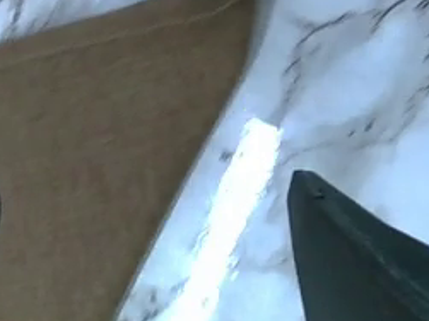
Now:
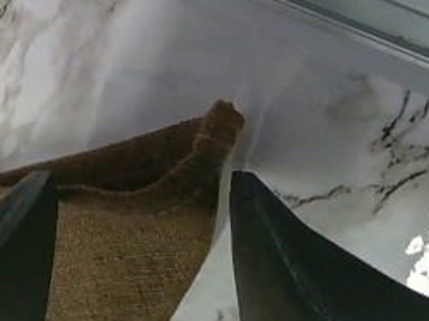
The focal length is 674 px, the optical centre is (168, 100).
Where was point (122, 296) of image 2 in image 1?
[175, 110]
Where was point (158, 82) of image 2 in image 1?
out of view
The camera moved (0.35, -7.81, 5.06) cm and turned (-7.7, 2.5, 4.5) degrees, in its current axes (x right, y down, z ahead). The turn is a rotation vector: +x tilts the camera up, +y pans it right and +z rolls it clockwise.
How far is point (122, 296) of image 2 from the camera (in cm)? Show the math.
Same point in image 1: (175, 110)
Lens distortion: small
Without the rotation = (175, 110) rotated by (7.7, -2.5, -4.5) degrees = (143, 20)
Parallax in y = 20 - 296 = -276 px
Pixels from centre = 20 - 100 = -80 px
Depth = (focal length × move down - pixels from centre × move ahead) / parallax = (674 × (-7.81) - (-80) × 5.06) / (-276) = (-5263.94 - (-404.8)) / (-276) = -4859.14 / (-276) = 17.6 cm
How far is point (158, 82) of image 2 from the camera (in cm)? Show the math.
Same point in image 1: out of view, so can't triangulate
Estimated depth ≈ 15.8 cm
